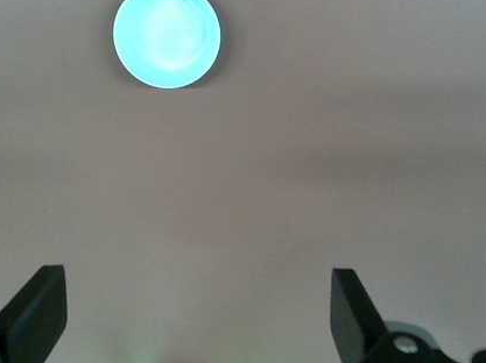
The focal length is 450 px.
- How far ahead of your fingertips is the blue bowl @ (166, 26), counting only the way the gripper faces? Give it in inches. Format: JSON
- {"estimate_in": 15.6}
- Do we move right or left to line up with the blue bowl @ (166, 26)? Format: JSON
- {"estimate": "left"}
